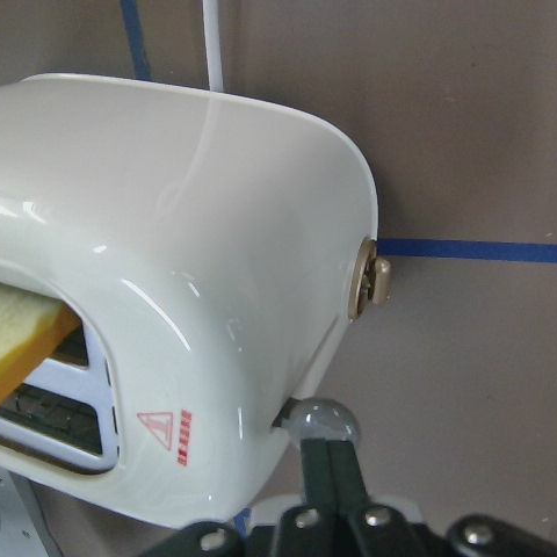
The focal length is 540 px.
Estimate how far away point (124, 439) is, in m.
0.178
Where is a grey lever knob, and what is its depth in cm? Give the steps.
Position in the image: (318, 418)
Edge pixels: (282, 422), (357, 422)
Span in pixels = 357 - 282 = 75 px
True span: about 2.5 cm
Distance from the camera = focal length * true span / span in pixels = 540 * 2.5 / 75 = 18.0 cm
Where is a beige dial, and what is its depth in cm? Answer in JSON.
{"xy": [368, 279], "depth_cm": 24.0}
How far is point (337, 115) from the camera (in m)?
0.271
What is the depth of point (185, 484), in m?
0.175
